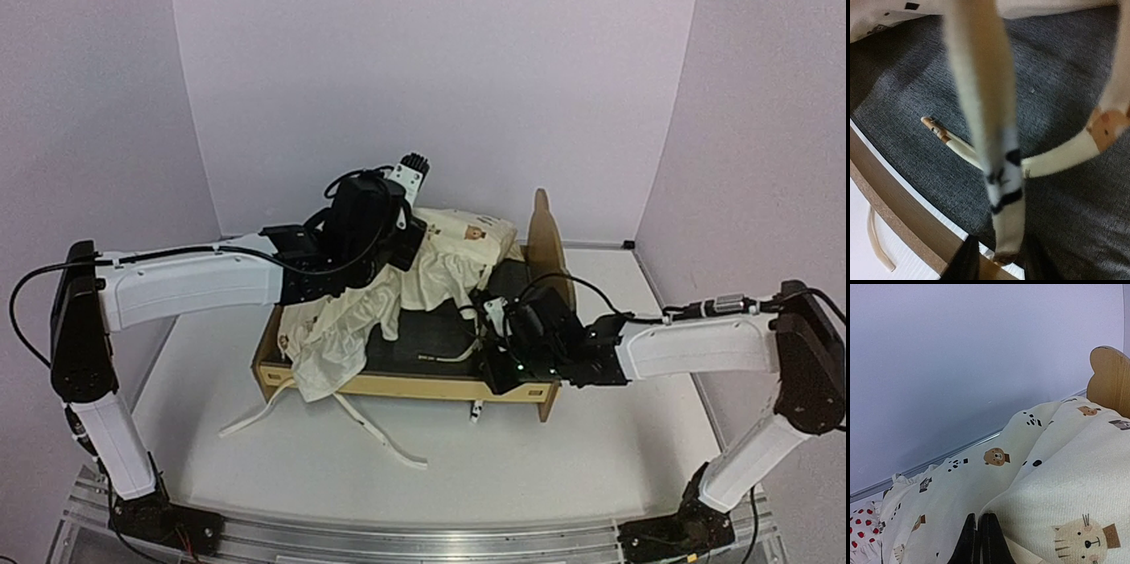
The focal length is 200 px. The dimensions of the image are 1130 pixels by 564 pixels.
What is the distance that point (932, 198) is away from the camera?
13.7 centimetres

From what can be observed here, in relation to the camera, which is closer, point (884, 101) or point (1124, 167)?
point (1124, 167)

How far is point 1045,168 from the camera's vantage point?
12.8 cm

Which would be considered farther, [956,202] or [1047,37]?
[1047,37]

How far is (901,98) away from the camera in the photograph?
174mm

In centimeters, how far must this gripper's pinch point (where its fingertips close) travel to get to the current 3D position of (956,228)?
4.7

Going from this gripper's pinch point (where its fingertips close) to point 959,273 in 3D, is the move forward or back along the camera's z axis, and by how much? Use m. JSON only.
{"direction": "back", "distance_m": 0.032}

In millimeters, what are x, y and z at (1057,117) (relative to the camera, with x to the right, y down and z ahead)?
(49, -17, 140)

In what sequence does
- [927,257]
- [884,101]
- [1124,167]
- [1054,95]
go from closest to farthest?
[927,257] < [1124,167] < [1054,95] < [884,101]

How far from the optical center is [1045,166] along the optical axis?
12.8 cm

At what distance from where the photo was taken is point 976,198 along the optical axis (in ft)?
0.433

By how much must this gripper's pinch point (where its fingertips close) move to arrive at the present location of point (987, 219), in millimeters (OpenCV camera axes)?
(-7, 0, 33)

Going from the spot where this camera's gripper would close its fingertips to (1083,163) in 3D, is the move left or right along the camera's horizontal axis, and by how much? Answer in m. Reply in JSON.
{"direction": "right", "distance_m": 0.056}

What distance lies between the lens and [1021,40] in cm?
16.9

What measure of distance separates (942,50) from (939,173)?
0.394 feet

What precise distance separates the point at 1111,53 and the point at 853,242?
1.209ft

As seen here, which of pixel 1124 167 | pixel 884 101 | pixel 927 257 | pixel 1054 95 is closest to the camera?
pixel 927 257

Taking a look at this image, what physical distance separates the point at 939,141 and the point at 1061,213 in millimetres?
103

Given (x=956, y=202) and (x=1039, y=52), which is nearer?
(x=956, y=202)

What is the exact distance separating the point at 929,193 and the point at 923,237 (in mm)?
42

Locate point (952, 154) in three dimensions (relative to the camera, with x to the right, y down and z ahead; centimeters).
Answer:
(-2.8, 1.1, 14.5)

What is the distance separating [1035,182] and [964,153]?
54mm

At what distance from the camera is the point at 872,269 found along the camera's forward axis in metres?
0.188

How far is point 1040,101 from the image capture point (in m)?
0.147

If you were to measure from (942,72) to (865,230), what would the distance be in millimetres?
214

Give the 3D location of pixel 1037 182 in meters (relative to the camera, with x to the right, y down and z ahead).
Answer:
(0.031, 0.028, 0.128)

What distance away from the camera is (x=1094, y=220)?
108 millimetres
